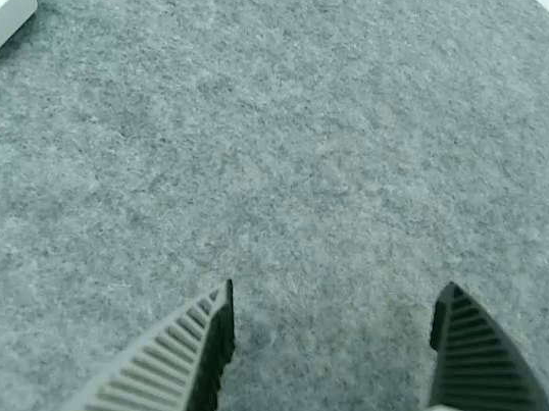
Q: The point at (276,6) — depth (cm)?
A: About 24.6 centimeters.
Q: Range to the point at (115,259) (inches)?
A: About 6.5 inches.
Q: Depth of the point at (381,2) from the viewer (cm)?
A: About 27.7 centimeters.
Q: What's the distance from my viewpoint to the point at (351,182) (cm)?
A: About 21.3 centimeters.
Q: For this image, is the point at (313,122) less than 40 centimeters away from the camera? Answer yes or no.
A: Yes.
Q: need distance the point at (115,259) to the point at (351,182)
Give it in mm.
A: About 108 millimeters.
